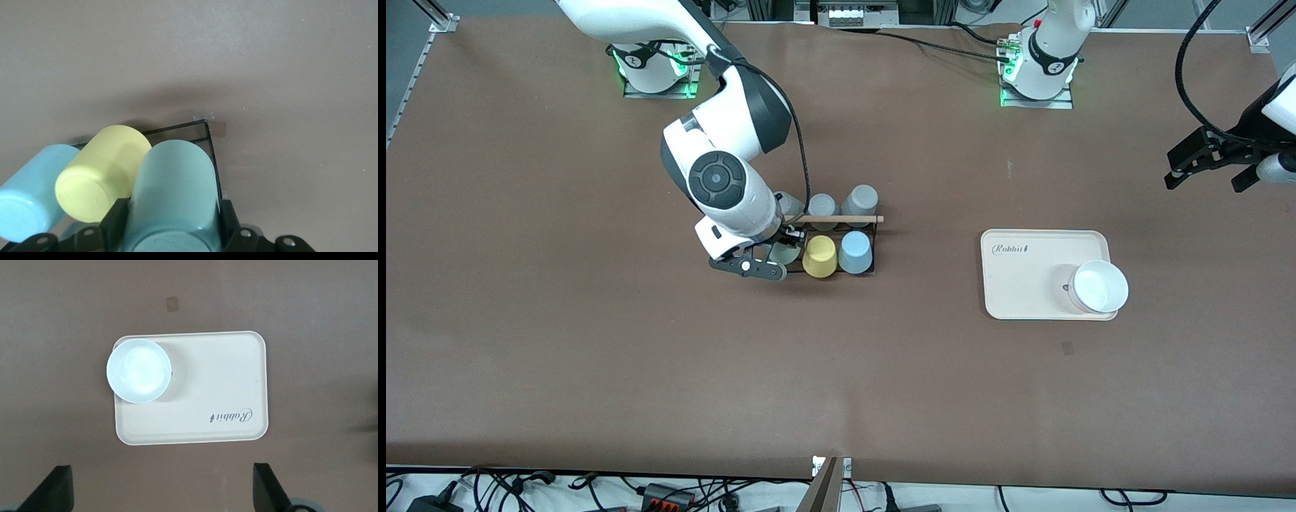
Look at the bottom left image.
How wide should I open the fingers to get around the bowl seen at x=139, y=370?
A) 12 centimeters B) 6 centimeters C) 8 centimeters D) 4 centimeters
A) 12 centimeters
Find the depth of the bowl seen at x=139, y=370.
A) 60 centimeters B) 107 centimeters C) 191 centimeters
A) 60 centimeters
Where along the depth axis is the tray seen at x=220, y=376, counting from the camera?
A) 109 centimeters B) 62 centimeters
B) 62 centimeters
